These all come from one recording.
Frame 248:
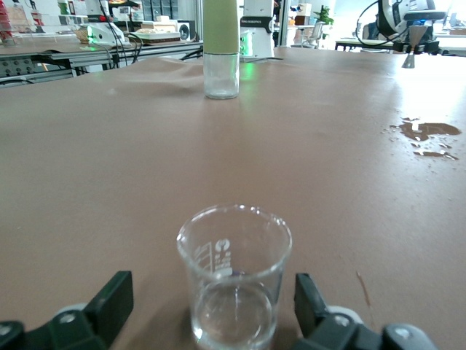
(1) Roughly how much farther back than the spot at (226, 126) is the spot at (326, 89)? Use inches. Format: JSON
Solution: {"result_in": 9.6}
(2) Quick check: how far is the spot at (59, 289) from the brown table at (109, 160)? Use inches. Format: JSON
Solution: {"result_in": 6.9}
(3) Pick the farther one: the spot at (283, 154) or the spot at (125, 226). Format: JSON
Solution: {"result": "spot at (283, 154)"}
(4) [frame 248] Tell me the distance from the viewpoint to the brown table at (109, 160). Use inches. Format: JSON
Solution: {"result_in": 12.4}
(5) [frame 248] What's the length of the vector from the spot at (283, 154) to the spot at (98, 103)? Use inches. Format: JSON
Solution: {"result_in": 14.7}
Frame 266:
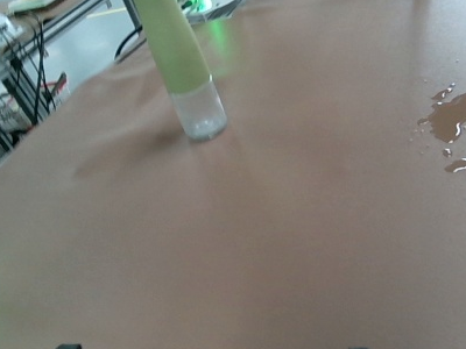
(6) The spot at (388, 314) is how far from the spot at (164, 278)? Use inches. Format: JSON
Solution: {"result_in": 9.7}
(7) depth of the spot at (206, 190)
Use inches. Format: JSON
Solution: {"result_in": 24.1}
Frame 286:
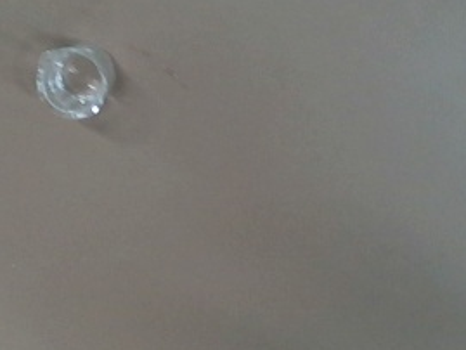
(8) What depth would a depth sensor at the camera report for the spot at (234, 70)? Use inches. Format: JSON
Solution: {"result_in": 20.2}
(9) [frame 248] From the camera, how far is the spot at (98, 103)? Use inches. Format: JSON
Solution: {"result_in": 20.4}
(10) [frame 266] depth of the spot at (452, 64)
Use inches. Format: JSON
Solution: {"result_in": 26.3}
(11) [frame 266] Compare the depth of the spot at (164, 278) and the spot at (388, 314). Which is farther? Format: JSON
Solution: {"result": "spot at (164, 278)"}
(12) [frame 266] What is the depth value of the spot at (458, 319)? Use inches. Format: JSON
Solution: {"result_in": 14.4}
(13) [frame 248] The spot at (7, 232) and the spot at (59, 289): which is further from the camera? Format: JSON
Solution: {"result": "spot at (7, 232)"}
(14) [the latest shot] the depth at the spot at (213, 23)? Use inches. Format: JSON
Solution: {"result_in": 19.8}
